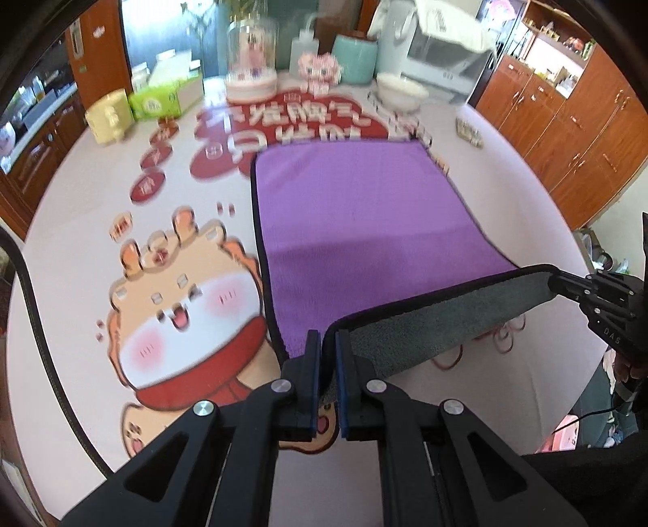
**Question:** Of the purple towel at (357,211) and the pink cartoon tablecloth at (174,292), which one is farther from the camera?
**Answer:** The purple towel

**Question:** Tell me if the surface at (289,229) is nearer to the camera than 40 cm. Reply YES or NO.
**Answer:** YES

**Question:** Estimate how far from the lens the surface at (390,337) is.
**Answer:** 13.6 cm

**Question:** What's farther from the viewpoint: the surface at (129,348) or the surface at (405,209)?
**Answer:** The surface at (405,209)

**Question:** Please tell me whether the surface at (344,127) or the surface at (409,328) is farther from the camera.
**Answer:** The surface at (344,127)

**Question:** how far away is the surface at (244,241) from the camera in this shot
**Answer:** 24.5 cm

